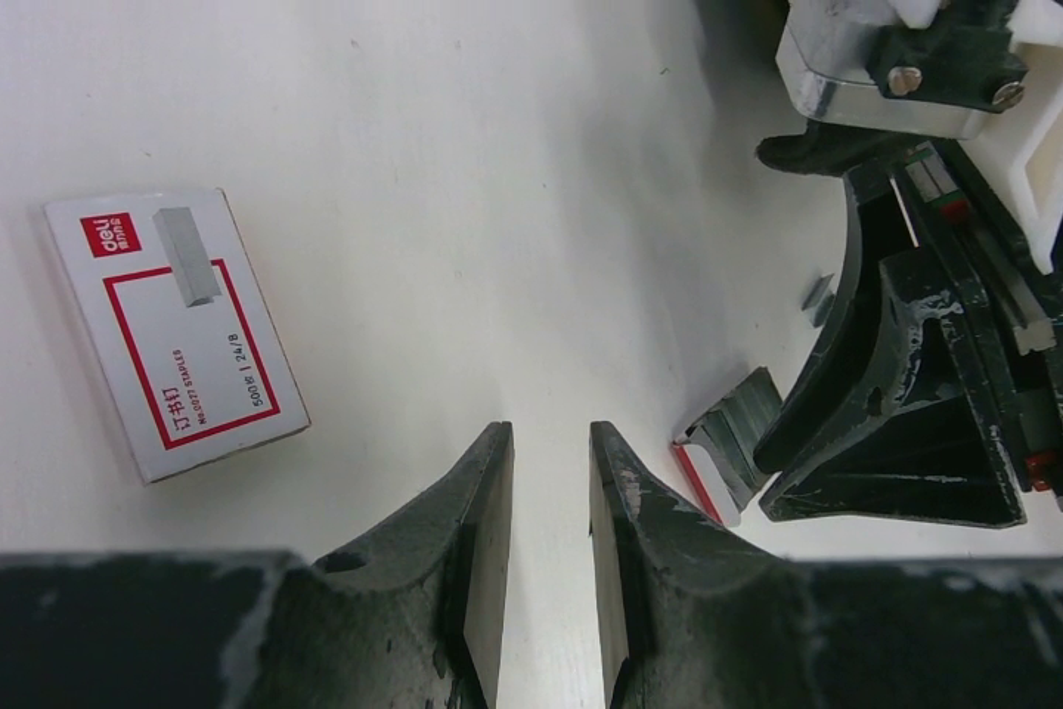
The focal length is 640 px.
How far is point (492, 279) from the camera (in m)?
0.226
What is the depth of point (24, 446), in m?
0.139
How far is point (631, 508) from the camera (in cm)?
9.2
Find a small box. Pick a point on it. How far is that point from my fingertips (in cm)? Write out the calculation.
Where the fingertips would meet: pixel (551, 436), depth ≈ 14.9 cm
Small box: pixel (195, 365), depth ≈ 15.3 cm
Ahead = object depth - fingertip depth = 15.3 - 14.9 = 0.4 cm
Right of the fingertips ≈ -8.6 cm
Down from the fingertips ≈ -1.6 cm
Distance = √(ahead² + right² + down²) = √(0.4² + (-8.6)² + (-1.6)²) = 8.8 cm
